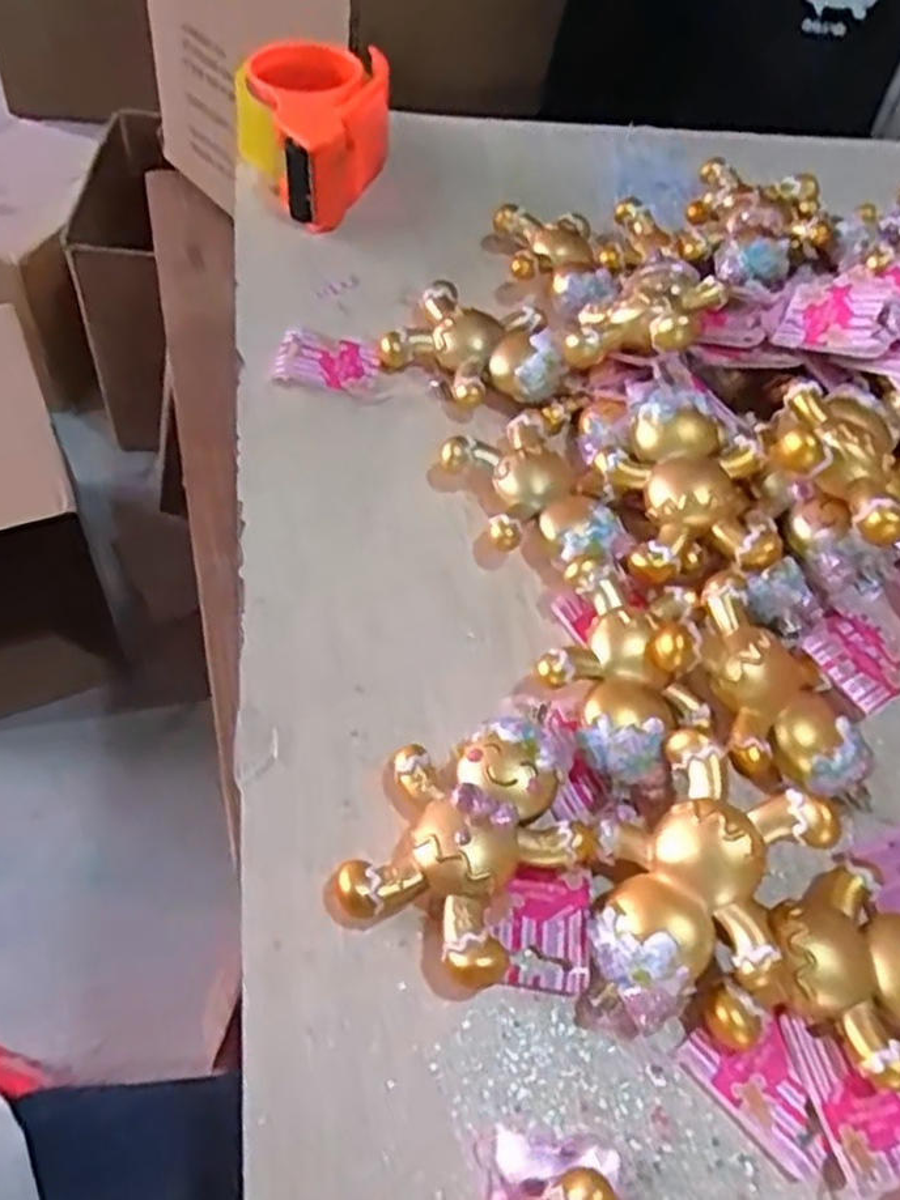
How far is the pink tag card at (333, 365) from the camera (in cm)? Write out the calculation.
Opposite edges: (274, 356), (381, 373)
Physical size ≈ 6.4 cm
Size in pixels = √((381 - 274)² + (373 - 356)²) = 108 px
Focal length ≈ 890 px
Depth = focal length × physical size / size in pixels = 890 × 6.4 / 108 = 52.7 cm
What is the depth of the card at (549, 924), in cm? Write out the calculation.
Opposite edges: (542, 870), (542, 993)
Physical size ≈ 4.9 cm
Size in pixels = 993 - 870 = 123 px
Depth = focal length × physical size / size in pixels = 890 × 4.9 / 123 = 35.5 cm
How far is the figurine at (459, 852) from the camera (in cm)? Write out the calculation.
Opposite edges: (568, 743), (445, 972)
Physical size ≈ 10.6 cm
Size in pixels = √((568 - 445)² + (972 - 743)²) = 260 px
Depth = focal length × physical size / size in pixels = 890 × 10.6 / 260 = 36.3 cm
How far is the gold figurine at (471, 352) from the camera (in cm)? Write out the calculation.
Opposite edges: (384, 335), (562, 388)
Physical size ≈ 11.0 cm
Size in pixels = √((562 - 384)² + (388 - 335)²) = 186 px
Depth = focal length × physical size / size in pixels = 890 × 11.0 / 186 = 52.6 cm
